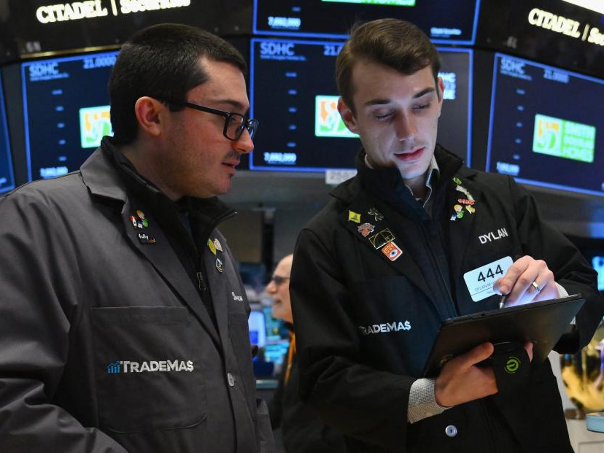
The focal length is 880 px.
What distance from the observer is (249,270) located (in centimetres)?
542

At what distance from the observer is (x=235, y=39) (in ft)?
15.1

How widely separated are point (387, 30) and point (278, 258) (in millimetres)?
3509

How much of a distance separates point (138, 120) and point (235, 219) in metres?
3.67

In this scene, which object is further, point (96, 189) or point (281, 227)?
point (281, 227)

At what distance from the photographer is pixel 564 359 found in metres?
3.85

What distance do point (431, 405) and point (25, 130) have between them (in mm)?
3689

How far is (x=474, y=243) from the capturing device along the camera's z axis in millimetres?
1948

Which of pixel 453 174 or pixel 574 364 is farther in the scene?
pixel 574 364

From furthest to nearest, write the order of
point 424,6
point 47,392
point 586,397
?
point 424,6 → point 586,397 → point 47,392

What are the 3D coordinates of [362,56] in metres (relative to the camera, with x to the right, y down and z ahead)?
(0.14, -0.39, 2.04)

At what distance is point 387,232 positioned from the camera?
1.98 meters

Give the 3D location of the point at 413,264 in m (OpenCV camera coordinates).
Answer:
(0.24, 0.08, 1.92)

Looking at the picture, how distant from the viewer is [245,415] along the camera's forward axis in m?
1.71

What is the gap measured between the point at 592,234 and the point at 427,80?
478 cm

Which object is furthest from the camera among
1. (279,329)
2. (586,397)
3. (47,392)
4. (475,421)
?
(279,329)

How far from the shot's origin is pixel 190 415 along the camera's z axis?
62.4 inches

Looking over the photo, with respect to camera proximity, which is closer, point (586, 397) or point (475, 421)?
point (475, 421)

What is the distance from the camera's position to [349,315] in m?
1.97

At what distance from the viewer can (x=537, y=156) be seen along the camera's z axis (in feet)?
15.9

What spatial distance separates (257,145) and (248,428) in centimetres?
298

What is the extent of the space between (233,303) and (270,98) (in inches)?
112

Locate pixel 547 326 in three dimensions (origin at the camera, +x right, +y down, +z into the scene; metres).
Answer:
(0.46, 0.19, 1.66)
